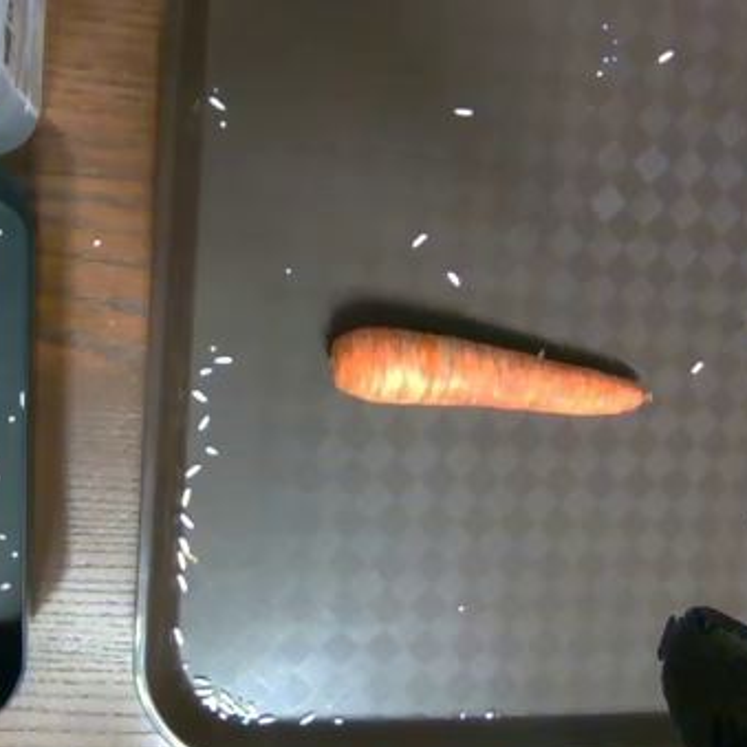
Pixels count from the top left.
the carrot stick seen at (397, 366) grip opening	2.3 cm
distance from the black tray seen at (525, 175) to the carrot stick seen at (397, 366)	9.4 cm
